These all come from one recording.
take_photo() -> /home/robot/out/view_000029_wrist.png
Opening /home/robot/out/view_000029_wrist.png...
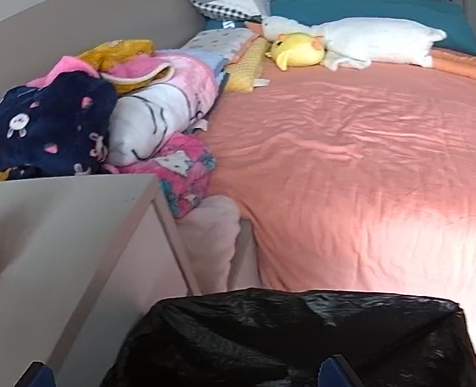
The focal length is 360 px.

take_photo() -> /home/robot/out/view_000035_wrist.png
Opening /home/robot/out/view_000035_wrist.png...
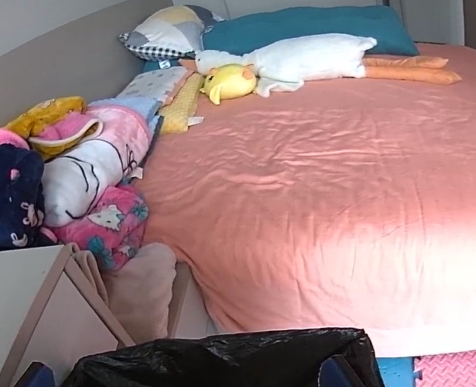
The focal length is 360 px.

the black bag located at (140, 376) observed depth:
0.34 meters
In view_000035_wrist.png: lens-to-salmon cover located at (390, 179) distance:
0.80 meters
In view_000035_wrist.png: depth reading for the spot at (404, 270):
0.68 meters
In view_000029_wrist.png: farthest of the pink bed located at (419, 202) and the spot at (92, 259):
the pink bed located at (419, 202)
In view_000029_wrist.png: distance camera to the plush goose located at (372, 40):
1.23 meters
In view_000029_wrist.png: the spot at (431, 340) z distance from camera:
0.27 meters
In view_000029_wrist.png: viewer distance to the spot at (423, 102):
1.00 meters
